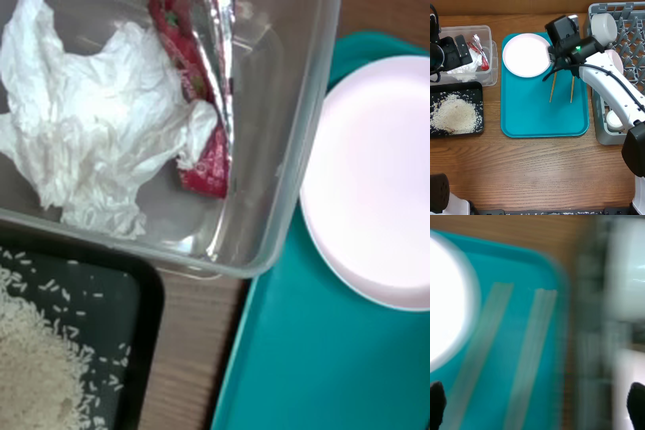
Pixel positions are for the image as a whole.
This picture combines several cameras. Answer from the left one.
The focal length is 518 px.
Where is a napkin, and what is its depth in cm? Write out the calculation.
Position in the image: (86, 118)
Edges: (8, 103), (196, 144)
Apparent size = sqrt((196 - 8)**2 + (144 - 103)**2) = 192 px
Physical size ~ 12.0 cm
Distance = focal length * physical size / apparent size = 518 * 12.0 / 192 = 32.4 cm
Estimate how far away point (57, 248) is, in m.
0.351
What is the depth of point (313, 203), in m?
0.379
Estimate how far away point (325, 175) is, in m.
0.381
